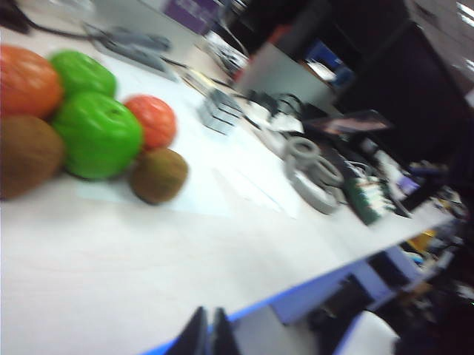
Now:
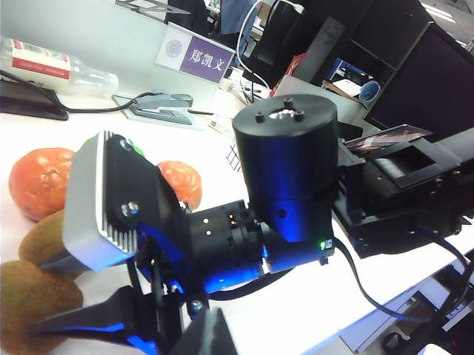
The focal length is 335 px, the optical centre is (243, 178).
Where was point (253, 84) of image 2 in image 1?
[231, 50]
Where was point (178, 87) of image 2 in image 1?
[154, 30]
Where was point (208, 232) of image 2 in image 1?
moved
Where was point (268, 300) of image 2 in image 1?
[228, 252]
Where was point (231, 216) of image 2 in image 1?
moved
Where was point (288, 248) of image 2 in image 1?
moved
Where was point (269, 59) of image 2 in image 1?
[253, 25]
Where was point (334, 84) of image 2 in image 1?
[309, 65]
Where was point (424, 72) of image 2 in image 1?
[395, 69]
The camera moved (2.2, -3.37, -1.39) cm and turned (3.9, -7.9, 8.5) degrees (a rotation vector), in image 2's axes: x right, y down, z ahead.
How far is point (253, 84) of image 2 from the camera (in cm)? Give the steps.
Same point in image 1: (231, 50)
Lens distortion: small
With the camera's turn undone = (231, 50) rotated by (-3.9, 7.9, -8.5) degrees = (260, 75)
Parallax in y = 75 - 84 = -9 px, too small to triangulate
Estimated depth ~ 115.7 cm
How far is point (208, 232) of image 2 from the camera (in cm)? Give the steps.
Same point in image 1: it moved, so can't triangulate
Estimated depth ~ 21.9 cm
